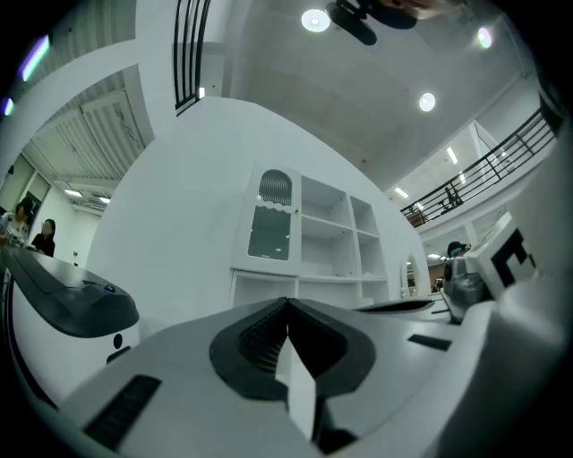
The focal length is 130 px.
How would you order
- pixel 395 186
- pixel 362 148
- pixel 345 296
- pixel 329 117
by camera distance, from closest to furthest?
pixel 345 296
pixel 329 117
pixel 362 148
pixel 395 186

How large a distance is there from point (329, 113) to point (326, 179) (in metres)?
3.927

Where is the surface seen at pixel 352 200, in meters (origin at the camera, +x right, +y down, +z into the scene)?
(0.515, -0.227, 0.982)

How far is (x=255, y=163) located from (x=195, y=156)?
0.656 m

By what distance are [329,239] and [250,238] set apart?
0.638 meters

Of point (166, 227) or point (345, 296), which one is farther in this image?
point (345, 296)

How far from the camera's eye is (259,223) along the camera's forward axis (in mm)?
605

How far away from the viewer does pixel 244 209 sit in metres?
0.602

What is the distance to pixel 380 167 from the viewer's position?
448.7cm

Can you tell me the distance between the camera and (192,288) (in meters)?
0.608

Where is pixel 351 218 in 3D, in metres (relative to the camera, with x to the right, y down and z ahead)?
(0.434, -0.074, 0.849)

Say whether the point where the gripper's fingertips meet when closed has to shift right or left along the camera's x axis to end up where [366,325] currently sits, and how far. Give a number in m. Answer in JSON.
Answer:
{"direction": "right", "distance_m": 0.035}

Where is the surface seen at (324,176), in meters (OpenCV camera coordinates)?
(0.404, -0.565, 1.348)

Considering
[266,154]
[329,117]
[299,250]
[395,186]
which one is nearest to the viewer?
[299,250]

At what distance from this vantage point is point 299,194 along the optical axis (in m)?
0.751

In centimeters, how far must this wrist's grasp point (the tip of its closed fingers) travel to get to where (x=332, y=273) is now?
89.4

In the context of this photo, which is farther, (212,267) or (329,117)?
(329,117)

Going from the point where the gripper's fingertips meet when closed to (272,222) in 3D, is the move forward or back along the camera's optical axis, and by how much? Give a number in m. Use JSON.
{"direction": "forward", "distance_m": 0.520}

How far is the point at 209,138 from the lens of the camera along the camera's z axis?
3.475 ft

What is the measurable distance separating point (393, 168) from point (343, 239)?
5772 mm

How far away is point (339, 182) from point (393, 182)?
17.975 ft

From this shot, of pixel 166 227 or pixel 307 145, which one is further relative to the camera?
pixel 307 145

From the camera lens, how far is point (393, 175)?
456.0 cm

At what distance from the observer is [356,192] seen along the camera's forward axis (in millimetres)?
1457

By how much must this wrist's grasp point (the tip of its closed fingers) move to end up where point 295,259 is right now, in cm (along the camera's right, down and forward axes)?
(3.0, 8.0, 47.8)

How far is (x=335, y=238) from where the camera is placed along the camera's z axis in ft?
3.126

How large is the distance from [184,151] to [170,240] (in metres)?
0.818
